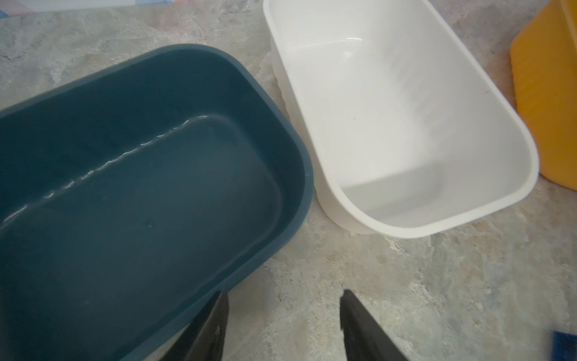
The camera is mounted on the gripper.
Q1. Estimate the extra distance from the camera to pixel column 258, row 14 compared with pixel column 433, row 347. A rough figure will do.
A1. Estimated 12 cm.

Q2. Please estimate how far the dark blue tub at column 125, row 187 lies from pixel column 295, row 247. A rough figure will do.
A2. About 16 cm apart.

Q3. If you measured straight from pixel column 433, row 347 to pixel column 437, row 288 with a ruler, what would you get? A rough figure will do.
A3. Close to 4 cm.

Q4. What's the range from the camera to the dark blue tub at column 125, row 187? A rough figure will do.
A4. Around 18 cm.

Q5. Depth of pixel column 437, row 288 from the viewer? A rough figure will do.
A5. 17 cm or so.

